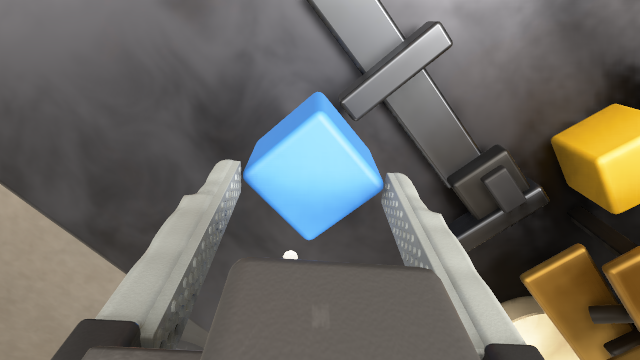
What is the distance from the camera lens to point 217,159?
261 millimetres

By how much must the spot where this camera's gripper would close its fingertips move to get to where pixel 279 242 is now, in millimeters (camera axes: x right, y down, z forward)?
(-32, 53, 126)

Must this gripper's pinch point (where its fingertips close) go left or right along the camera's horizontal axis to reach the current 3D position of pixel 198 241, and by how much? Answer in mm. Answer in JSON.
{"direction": "left", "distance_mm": 34}

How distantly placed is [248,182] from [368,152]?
6.9 centimetres

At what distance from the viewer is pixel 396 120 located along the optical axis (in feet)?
0.821

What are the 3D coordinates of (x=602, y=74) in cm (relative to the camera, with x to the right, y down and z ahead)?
(19.9, -7.4, 23.9)

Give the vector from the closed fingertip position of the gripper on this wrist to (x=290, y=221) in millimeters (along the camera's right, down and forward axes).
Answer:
(-11, 19, -2)

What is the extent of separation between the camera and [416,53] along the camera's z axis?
0.202 meters

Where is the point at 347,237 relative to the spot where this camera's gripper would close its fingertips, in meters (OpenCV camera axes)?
(0.027, 0.049, 0.125)

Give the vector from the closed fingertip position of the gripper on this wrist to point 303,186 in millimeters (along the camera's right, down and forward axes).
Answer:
(-4, 2, -10)

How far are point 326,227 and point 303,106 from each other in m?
0.064

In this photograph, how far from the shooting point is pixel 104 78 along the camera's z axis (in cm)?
23.4

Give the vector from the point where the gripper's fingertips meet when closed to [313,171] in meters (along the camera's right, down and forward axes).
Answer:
(0.000, -0.005, -0.013)

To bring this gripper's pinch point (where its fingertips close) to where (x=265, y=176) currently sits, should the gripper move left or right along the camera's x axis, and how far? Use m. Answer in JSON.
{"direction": "left", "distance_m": 0.022}

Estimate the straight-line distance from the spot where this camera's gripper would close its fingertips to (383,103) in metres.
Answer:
0.107

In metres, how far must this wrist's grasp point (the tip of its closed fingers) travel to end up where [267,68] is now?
0.106

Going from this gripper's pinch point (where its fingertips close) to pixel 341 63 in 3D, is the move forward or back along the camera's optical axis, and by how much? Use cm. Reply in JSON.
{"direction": "forward", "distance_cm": 6.4}

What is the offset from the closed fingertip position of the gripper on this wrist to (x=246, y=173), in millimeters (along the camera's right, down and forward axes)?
(-30, -4, -12)

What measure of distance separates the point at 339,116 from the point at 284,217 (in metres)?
0.061

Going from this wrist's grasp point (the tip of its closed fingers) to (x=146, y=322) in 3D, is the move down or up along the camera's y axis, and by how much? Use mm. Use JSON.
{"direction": "down", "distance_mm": 31}
